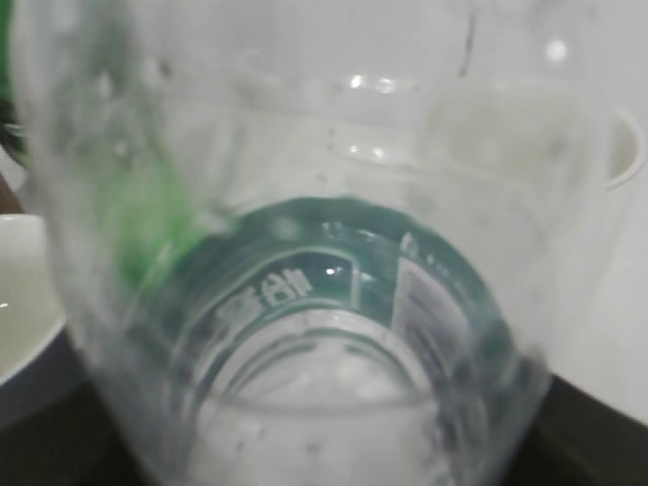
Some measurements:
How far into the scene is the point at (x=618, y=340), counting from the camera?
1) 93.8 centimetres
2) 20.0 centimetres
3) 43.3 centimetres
2
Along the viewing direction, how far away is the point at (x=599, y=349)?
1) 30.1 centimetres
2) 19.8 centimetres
2
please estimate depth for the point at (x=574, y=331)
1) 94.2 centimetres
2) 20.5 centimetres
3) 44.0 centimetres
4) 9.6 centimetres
2
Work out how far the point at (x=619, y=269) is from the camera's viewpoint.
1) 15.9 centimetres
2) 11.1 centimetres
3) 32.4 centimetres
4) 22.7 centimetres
4
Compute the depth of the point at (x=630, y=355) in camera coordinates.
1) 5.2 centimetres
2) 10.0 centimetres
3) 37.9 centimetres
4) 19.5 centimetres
4
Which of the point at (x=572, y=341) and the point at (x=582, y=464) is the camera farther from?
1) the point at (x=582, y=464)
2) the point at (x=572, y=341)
2
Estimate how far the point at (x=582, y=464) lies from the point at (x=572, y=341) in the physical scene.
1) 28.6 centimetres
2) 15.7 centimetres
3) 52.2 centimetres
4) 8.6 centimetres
2
